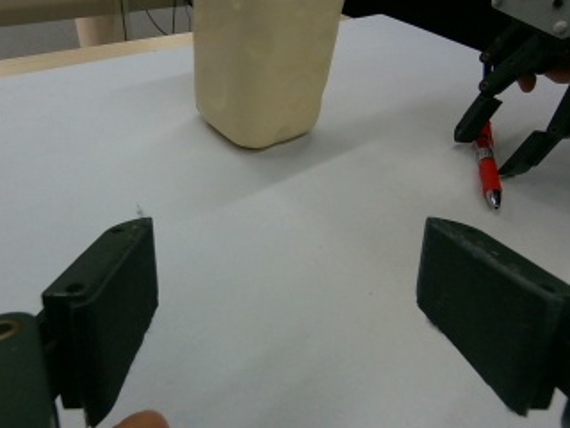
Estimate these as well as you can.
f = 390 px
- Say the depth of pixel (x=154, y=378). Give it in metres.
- 0.164 m
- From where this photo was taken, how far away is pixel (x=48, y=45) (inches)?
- 74.2 in
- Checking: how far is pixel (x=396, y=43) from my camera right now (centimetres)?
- 55.7 cm
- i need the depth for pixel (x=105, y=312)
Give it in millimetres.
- 68 mm
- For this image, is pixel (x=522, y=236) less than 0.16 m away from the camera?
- no
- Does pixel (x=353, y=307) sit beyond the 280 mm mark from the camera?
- no
